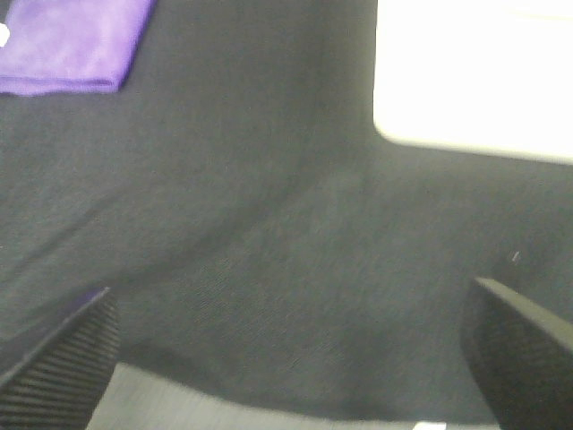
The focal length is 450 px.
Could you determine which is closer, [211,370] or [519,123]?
[211,370]

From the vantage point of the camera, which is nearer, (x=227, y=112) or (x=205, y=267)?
(x=205, y=267)

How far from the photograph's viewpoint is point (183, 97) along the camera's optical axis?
0.463 metres

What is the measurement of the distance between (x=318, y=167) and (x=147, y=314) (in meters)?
0.195

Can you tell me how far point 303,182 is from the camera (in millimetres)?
409

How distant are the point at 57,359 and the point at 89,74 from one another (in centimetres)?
46.1

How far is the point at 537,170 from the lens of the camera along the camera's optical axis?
40.1 cm

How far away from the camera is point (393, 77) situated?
450mm

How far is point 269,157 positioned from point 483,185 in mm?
194

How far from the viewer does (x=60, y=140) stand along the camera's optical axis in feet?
1.458

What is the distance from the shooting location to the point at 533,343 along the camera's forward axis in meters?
0.085

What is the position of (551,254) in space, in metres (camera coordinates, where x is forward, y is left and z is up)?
(0.365, -0.213, -0.044)

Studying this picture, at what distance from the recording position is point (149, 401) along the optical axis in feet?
1.088

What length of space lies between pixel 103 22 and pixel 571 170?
50.8 cm

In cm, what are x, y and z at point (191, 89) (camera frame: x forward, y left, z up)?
(46.7, 9.9, 11.5)

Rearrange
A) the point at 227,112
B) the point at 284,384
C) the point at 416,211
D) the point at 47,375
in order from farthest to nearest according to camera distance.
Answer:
the point at 227,112
the point at 416,211
the point at 284,384
the point at 47,375

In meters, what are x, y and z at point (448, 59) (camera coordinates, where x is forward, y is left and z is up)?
(0.454, -0.163, 0.141)

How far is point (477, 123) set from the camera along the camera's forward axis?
0.418 meters

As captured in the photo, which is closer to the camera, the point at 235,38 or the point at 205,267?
the point at 205,267

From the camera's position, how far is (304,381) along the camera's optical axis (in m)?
0.333

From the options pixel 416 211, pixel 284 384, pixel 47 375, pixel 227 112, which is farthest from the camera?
pixel 227 112

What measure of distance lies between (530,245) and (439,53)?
0.211 metres

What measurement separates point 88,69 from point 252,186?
23.4 cm
